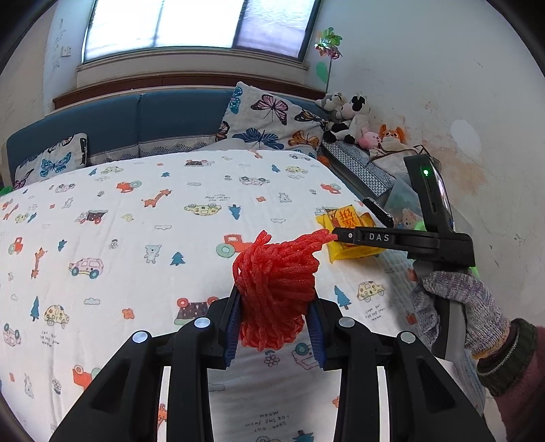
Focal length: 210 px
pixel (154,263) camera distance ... 0.199 m.
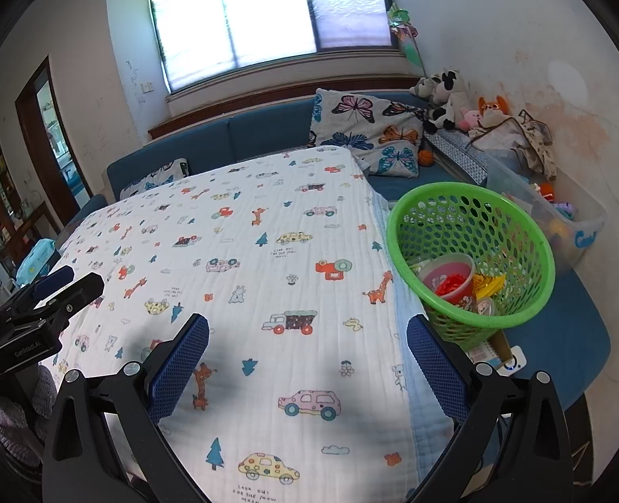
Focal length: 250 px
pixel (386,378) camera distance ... 0.187 m.
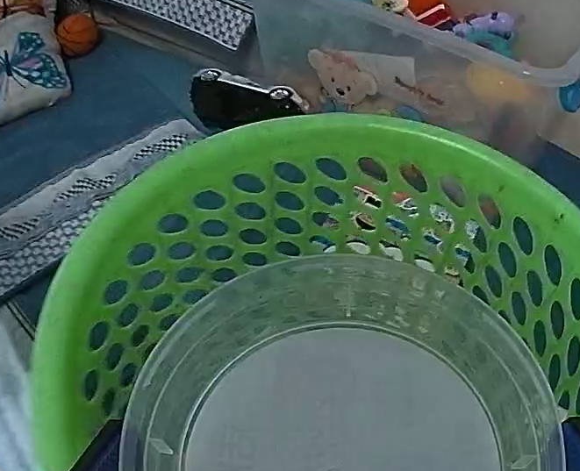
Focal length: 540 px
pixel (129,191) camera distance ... 0.242 m.
